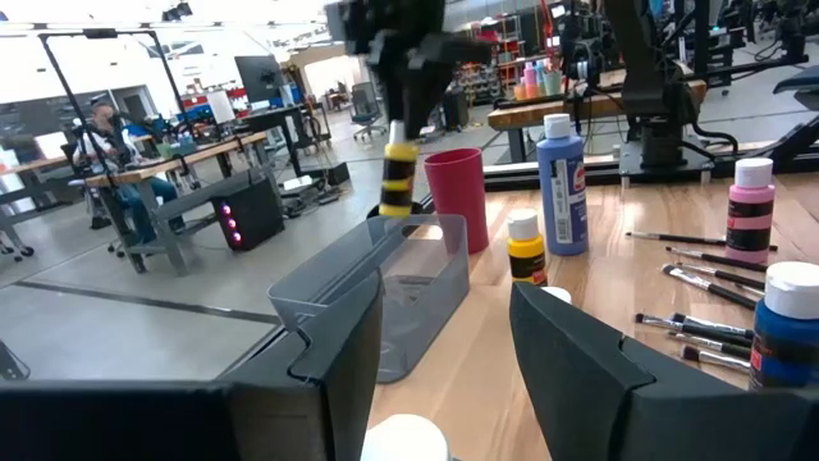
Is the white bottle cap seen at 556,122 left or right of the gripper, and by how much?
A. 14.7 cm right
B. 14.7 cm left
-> A
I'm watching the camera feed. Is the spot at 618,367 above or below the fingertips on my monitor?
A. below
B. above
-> A
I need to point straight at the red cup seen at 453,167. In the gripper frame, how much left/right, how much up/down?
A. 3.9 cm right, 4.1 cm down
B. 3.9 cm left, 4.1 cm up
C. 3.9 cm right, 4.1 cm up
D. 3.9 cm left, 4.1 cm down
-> A
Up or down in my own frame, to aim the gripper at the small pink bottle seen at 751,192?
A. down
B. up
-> A
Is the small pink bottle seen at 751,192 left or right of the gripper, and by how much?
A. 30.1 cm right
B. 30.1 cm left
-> A
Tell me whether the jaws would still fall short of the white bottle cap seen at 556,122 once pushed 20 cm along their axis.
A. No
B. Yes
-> B
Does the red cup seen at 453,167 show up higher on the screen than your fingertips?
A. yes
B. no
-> A
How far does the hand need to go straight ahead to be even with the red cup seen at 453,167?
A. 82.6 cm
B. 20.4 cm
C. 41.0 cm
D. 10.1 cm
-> C
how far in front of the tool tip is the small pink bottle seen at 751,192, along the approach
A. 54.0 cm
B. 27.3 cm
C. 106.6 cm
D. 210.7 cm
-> B
